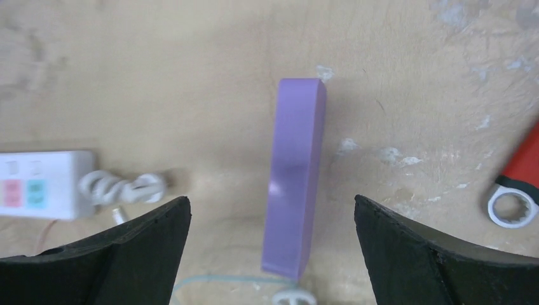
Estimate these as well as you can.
**Sweeping a vertical line from the image's left edge toward its right, would it reach the purple power strip located at (293, 177) before the red wrench located at (518, 183)? Answer in JSON.**
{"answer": "yes"}

**To push the red wrench located at (518, 183) toward the purple power strip located at (293, 177), should I put my hand on the right or left side of the red wrench located at (518, 183), as seen from the camera? Answer in JSON.**
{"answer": "right"}

